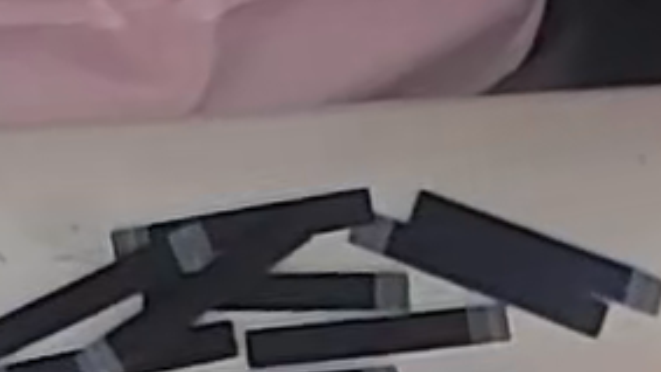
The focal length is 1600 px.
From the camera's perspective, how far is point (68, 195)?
375 mm

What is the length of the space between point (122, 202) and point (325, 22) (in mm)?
117

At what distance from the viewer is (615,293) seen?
1.247ft

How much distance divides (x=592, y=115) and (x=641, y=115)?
1.2cm

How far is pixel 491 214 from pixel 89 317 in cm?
9.8

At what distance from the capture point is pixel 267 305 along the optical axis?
14.56 inches

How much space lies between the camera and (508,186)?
1.267ft

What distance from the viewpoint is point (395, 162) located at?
383 millimetres

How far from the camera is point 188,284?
368 millimetres

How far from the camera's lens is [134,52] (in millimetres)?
432

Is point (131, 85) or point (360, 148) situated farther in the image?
point (131, 85)

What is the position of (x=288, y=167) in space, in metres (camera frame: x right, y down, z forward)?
(-0.010, -0.004, 0.380)

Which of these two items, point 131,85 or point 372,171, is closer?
point 372,171

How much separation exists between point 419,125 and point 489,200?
0.080 feet

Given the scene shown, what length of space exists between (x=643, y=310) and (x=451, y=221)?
0.160 feet

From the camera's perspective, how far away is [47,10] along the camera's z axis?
1.383ft

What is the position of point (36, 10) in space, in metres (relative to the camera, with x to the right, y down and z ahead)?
(-0.078, -0.047, 0.421)

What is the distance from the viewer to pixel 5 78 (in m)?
0.44

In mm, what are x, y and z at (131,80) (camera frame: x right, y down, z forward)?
(-54, -29, 437)

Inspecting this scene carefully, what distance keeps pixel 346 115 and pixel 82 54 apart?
0.286 ft
